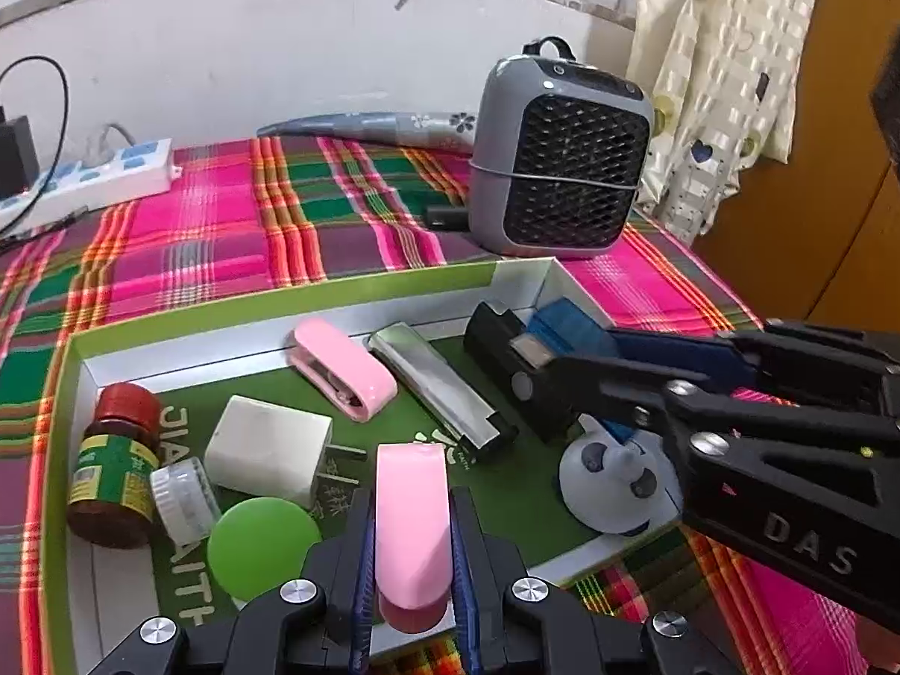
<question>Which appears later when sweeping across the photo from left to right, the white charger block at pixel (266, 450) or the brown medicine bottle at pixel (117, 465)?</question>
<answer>The white charger block</answer>
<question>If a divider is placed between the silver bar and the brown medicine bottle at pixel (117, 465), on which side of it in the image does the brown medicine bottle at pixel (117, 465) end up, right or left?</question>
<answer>Left</answer>
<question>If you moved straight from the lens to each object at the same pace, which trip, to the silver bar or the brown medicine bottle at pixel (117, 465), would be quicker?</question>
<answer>The brown medicine bottle</answer>
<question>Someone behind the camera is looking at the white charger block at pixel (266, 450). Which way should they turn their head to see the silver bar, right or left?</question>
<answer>Right</answer>
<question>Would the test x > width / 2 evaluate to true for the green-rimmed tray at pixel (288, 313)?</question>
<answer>No</answer>
